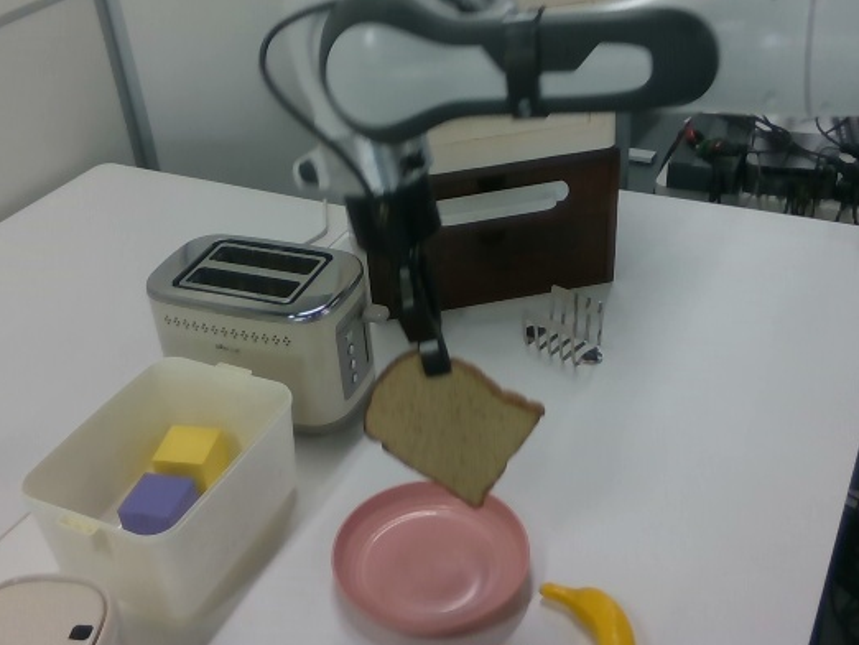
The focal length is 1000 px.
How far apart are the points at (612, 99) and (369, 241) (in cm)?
27.1
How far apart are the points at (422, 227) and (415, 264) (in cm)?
3.2
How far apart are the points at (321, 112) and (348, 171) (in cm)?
5.0
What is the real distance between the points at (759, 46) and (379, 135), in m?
0.244
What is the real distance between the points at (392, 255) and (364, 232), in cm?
3.0
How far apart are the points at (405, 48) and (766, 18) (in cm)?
21.5
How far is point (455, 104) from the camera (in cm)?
64.3
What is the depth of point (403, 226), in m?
0.810
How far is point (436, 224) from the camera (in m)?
0.830
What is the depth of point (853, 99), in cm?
59.0
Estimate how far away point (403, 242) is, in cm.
81.4
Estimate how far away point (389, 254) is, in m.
0.818
